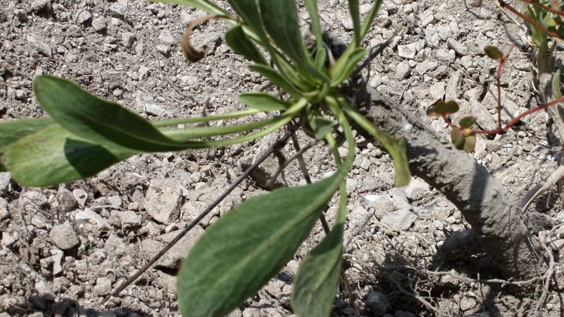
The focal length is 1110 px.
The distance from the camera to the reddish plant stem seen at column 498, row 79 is 0.464 m.
